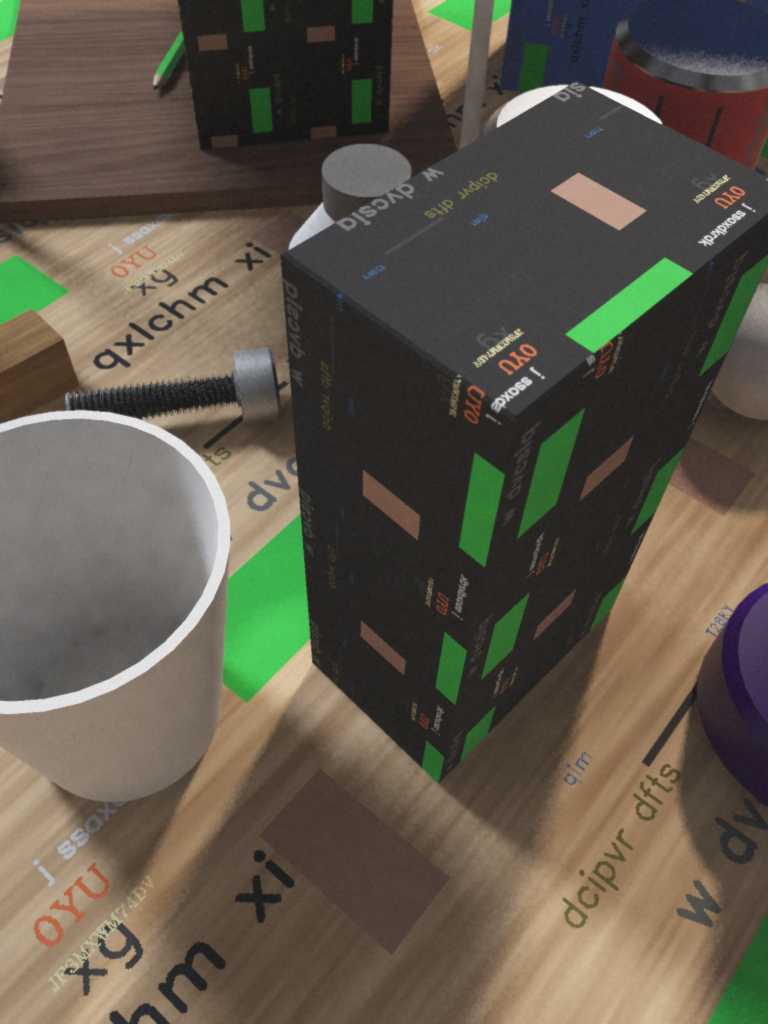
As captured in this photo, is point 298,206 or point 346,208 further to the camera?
point 298,206

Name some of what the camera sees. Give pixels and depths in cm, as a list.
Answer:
- bolt (152, 401): 37.7 cm
- box (504, 401): 16.3 cm

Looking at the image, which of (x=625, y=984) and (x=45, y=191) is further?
(x=45, y=191)

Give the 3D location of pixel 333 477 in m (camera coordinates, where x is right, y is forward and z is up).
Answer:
(-0.012, 0.227, 0.008)

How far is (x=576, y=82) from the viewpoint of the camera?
0.224 metres

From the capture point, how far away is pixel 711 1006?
0.270 m

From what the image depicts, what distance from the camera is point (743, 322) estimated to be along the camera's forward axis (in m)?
0.372

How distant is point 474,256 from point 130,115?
0.394 meters

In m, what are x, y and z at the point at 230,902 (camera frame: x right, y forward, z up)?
(-0.047, 0.283, -0.119)

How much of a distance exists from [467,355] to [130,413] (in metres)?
0.239

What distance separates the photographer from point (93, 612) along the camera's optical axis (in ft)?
1.054

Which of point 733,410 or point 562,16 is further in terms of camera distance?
point 562,16

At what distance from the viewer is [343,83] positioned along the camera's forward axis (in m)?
0.475

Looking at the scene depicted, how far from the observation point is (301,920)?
0.281 m

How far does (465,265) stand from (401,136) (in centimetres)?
35.4

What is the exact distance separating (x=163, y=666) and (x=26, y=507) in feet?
0.284

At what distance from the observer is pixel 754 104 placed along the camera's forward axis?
1.217ft

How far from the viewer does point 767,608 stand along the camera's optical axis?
30.9 centimetres
